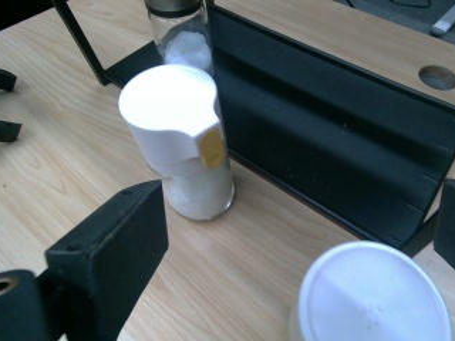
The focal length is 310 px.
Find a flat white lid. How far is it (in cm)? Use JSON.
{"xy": [370, 294], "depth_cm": 12.5}
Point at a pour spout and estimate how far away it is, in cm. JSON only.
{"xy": [212, 149], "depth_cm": 18.7}
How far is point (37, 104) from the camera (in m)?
0.366
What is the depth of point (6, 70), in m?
0.400
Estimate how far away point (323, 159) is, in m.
0.305
